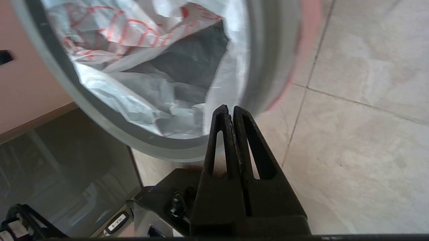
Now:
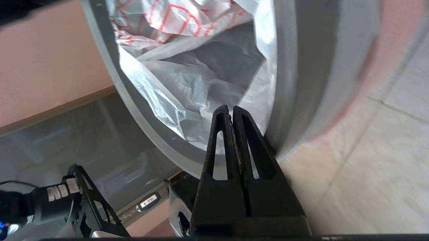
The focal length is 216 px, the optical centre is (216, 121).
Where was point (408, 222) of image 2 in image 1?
[342, 178]
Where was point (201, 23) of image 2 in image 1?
[159, 34]
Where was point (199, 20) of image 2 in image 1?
[157, 32]
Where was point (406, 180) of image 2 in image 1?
[334, 145]
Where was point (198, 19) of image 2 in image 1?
[156, 30]
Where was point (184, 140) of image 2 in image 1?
[161, 136]
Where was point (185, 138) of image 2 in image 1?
[162, 134]
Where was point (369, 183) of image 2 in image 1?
[310, 155]
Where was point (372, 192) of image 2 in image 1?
[314, 162]
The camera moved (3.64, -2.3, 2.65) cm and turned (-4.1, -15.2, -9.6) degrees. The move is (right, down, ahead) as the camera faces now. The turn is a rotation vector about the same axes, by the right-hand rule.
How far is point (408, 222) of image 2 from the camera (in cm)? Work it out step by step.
Same point in image 1: (342, 178)
Lens distortion: small
Corrected for the turn = (342, 178) rotated by (4.1, 15.2, 9.6) degrees = (417, 202)
Parallax in y = 202 - 222 = -20 px
Pixels from centre = 202 - 121 = 81 px
Depth = (focal length * move down - pixels from centre * move ahead) / parallax = (216 * (-2.3) - 81 * 2.65) / (-20) = (-496.8 - 214.65) / (-20) = -711.45 / (-20) = 35.6 cm
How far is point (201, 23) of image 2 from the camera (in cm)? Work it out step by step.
Same point in image 1: (159, 34)
Lens distortion: small
Corrected for the turn = (159, 34) rotated by (4.1, 15.2, 9.6) degrees = (233, 14)
Parallax in x = 233 - 201 = 32 px
Pixels from centre = 233 - 216 = 17 px
Depth = (focal length * move right - pixels from centre * move ahead) / parallax = (216 * 3.64 - 17 * 2.65) / 32 = (786.24 - 45.05) / 32 = 741.19 / 32 = 23.2 cm
